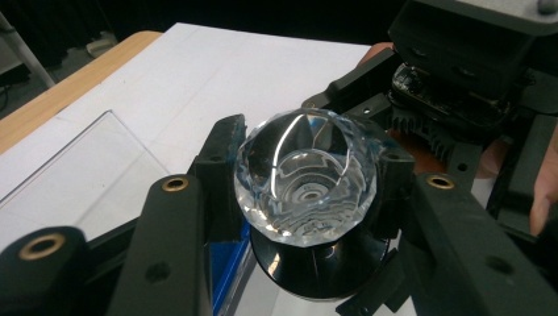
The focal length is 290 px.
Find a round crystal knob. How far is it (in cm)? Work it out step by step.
Position in the image: (304, 167)
Edges: (234, 175), (375, 180)
Span in pixels = sqrt((375 - 234)^2 + (180 - 175)^2) = 141 px
Physical span ≈ 4.1 cm
Distance from the camera = focal length * physical span / span in pixels = 290 * 4.1 / 141 = 8.4 cm
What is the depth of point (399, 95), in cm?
13.3
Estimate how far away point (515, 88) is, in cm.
11.1
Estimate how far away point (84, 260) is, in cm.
6.2
